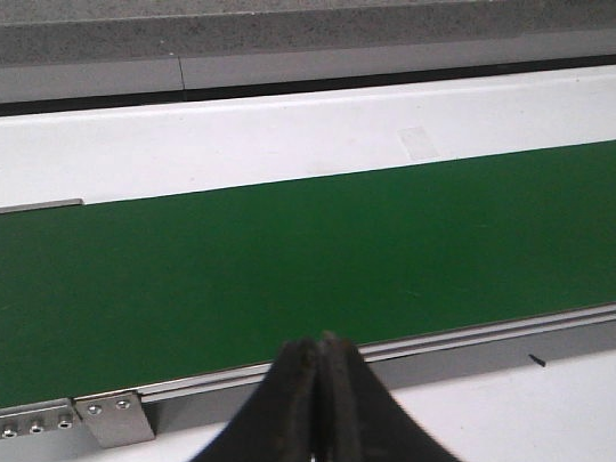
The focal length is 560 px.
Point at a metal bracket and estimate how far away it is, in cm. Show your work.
Position in the image: (115, 419)
Opposite edges: (86, 424), (143, 413)
Size in the image = sqrt((143 - 86)^2 + (424 - 413)^2) = 58 px
True size: about 3.3 cm
Distance = focal length * true size / size in the image = 560 * 3.3 / 58 = 31.9 cm
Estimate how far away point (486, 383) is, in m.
0.404
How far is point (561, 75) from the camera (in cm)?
65.1
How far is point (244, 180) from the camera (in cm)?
52.4
